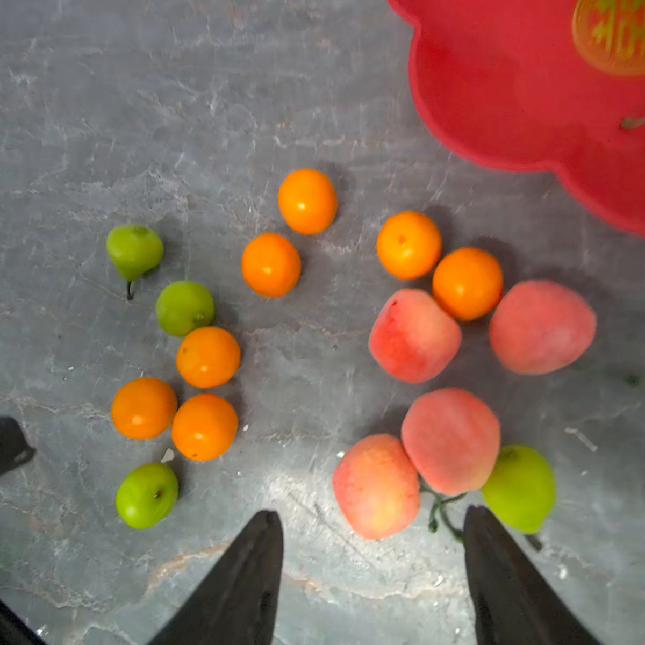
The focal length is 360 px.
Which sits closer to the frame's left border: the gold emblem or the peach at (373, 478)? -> the peach
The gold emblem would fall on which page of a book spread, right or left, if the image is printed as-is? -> right
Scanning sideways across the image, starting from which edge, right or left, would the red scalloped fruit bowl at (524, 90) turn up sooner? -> right
